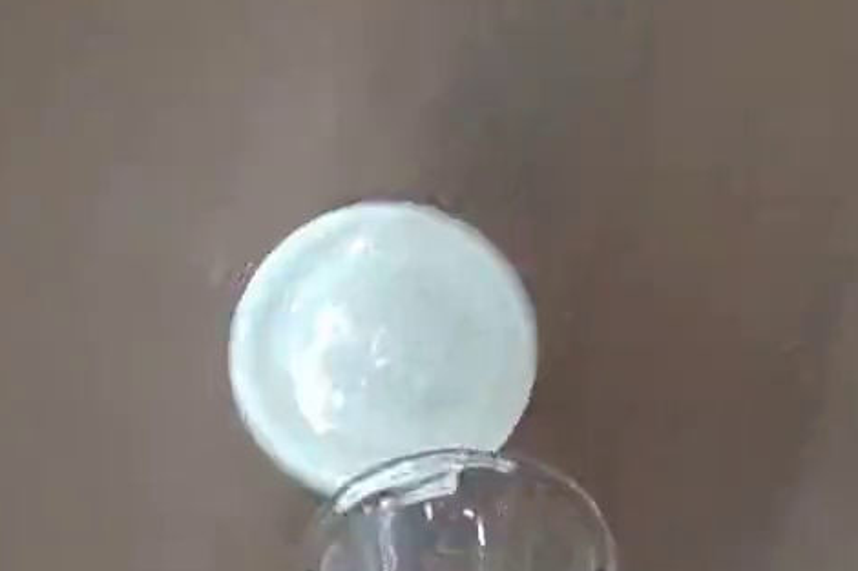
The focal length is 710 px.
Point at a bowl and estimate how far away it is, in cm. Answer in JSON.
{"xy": [386, 342], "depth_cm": 30.7}
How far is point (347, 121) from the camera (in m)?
0.304
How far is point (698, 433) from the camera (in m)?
0.355
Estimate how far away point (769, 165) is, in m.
0.338
